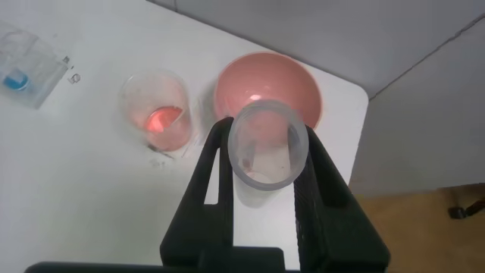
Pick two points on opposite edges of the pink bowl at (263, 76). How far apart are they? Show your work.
True span ≈ 14.4 cm
Opposite edges: (217, 83), (319, 92)
Span in pixels = √((319 - 217)² + (92 - 83)²) = 102 px
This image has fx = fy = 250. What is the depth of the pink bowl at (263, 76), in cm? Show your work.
Depth = focal length · true span / span in pixels = 250 · 14.4 / 102 = 35.3 cm
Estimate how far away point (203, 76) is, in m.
0.416
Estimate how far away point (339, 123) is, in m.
0.417
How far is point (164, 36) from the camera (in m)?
0.433
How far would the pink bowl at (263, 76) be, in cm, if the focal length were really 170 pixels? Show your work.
Depth = focal length · true span / span in pixels = 170 · 14.4 / 102 = 24.0 cm
